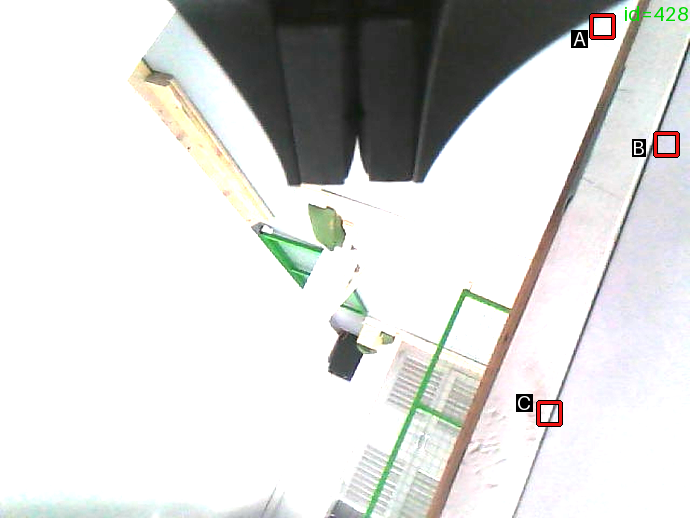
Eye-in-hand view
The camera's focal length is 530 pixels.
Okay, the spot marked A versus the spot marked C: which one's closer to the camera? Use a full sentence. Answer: The nearer to the camera, of the spot marked A and the spot marked C, is the spot marked C.
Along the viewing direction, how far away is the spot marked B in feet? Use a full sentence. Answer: Seen from the camera, the spot marked B lies at a depth of 1.1 ft.
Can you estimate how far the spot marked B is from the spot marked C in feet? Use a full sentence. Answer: The distance of the spot marked C from the spot marked B is about 0.6 ft.
